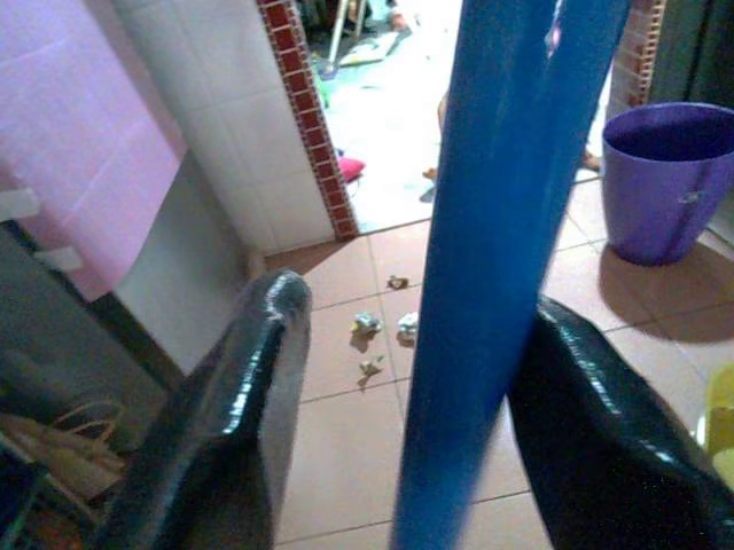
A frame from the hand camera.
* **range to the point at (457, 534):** 4.3 in
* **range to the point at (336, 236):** 52.7 in
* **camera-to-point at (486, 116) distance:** 2.5 in
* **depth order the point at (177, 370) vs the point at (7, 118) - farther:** the point at (177, 370)
